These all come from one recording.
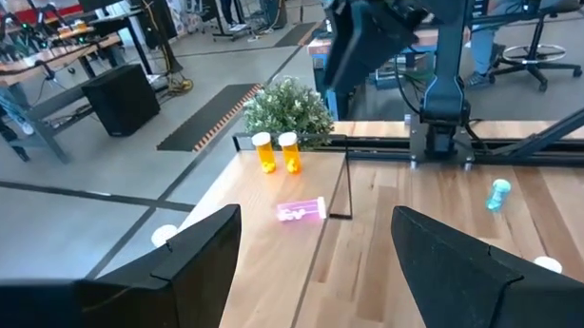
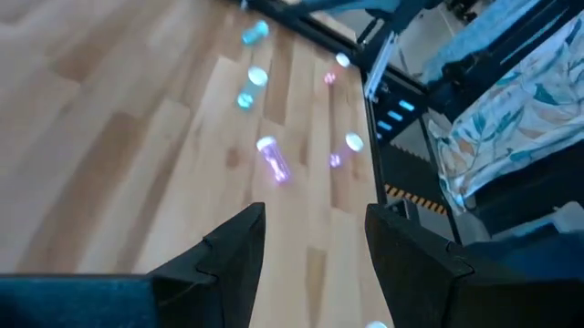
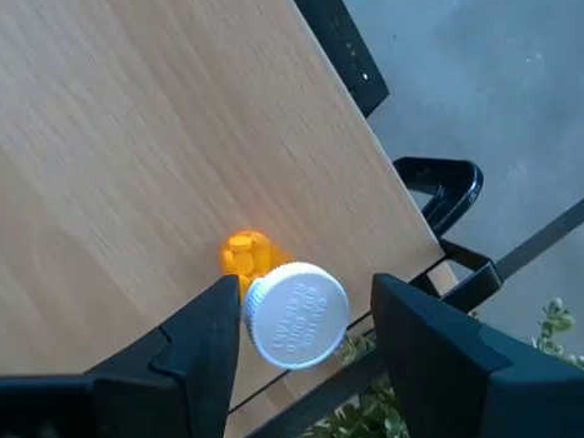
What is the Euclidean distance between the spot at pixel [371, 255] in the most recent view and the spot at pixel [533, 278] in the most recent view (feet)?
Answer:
4.5
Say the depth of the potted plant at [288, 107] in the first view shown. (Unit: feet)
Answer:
1.9
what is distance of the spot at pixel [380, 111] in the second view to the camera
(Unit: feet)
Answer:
2.7
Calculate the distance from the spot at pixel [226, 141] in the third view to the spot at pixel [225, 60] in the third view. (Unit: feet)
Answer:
0.1
